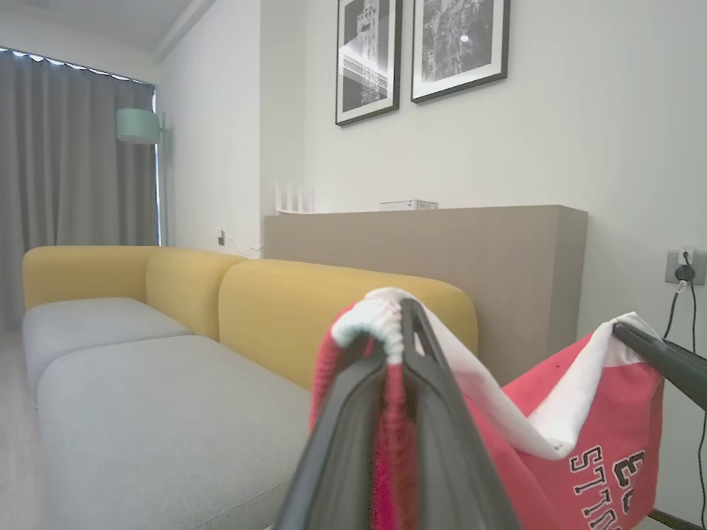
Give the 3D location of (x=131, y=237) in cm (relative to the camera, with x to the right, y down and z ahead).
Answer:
(-193.8, -23.9, 334.8)

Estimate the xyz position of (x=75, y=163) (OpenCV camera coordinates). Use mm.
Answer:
(-2245, -826, 3113)

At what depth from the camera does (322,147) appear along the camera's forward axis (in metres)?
2.033

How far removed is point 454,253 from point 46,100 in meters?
3.525

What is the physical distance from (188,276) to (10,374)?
113.7 centimetres

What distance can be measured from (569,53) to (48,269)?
9.597ft

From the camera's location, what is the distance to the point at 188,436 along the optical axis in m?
0.754

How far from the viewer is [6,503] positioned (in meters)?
1.033

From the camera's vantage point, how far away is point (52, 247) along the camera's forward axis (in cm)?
243.6

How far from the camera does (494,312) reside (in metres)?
0.969

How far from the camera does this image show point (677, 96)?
0.862 m

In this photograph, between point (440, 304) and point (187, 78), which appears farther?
point (187, 78)

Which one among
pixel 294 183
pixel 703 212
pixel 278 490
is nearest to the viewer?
pixel 278 490

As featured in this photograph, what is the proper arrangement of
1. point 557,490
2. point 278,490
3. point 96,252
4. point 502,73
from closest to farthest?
point 557,490, point 278,490, point 502,73, point 96,252

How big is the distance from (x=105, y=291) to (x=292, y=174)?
58.56 inches

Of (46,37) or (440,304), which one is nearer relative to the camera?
(440,304)

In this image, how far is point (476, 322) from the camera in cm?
96.3

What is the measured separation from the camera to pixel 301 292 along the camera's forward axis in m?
1.173

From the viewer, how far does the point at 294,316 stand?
3.851ft

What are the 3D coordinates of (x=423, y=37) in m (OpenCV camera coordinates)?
(0.289, -0.931, 1.468)

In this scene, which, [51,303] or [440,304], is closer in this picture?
[440,304]

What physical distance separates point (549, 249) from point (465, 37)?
3.093 feet

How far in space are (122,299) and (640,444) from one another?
2.648m
